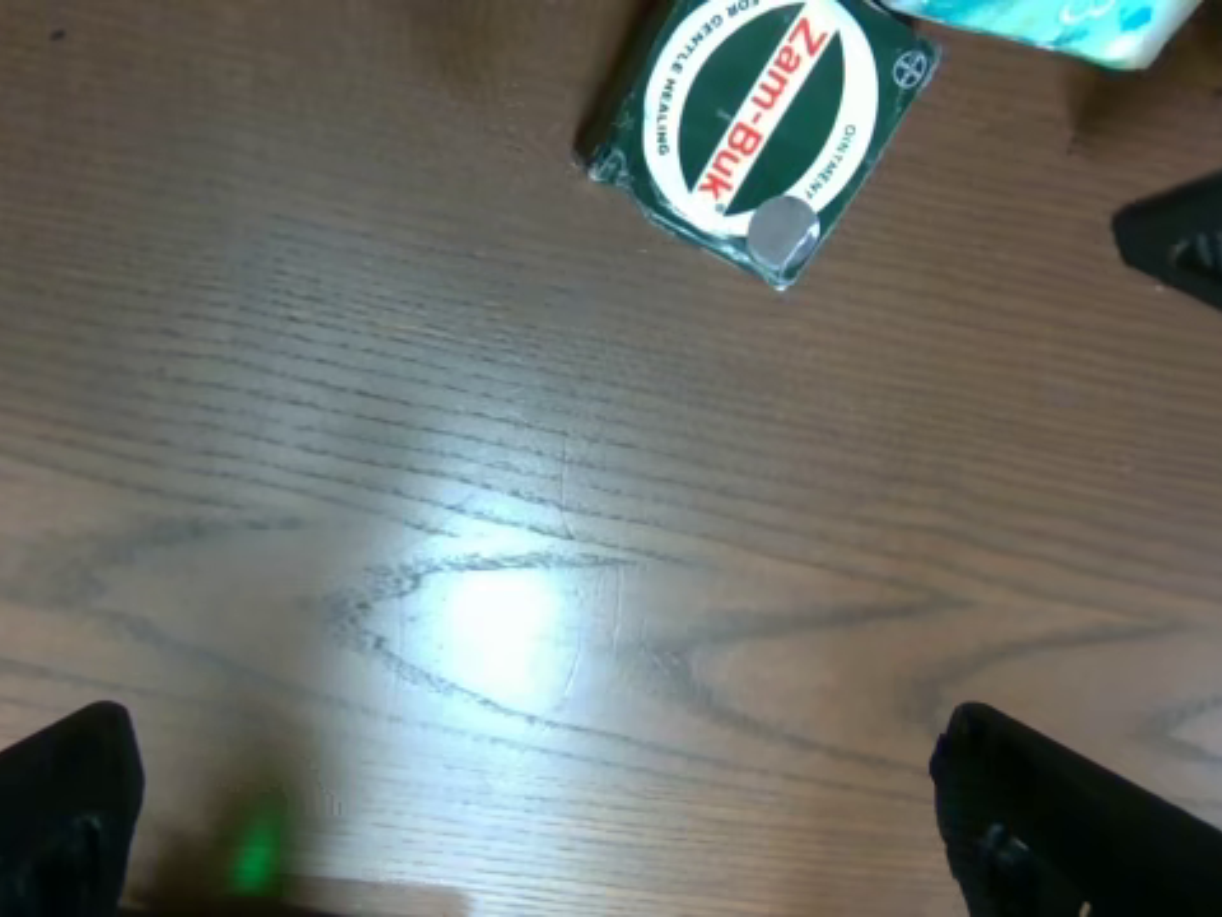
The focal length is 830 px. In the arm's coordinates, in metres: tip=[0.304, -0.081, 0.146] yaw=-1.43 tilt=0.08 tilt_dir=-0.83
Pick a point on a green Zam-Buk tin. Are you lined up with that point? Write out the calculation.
Green Zam-Buk tin: pixel (770, 87)
Where the gripper would land: (495, 356)
Offset right in the image ≈ 0.062 m
Offset up in the image ≈ 0.072 m
Image right, in the arm's axes = (cos(yaw), sin(yaw)) = (cos(-1.43), sin(-1.43)) = (0.140, -0.990)
Image up, in the arm's axes = (-sin(yaw), cos(yaw)) = (0.990, 0.140)
Move = offset right × image right + offset up × image up = 0.062 × (0.140, -0.990) + 0.072 × (0.990, 0.140) = (0.080, -0.051) m
New position = tip + move = (0.304, -0.081) + (0.080, -0.051) = (0.384, -0.132) m
Length of the move = √(0.080² + (-0.051)²) = 0.095 m
Lined up (within 0.02 m)? 0.095 ≥ 0.02, so no
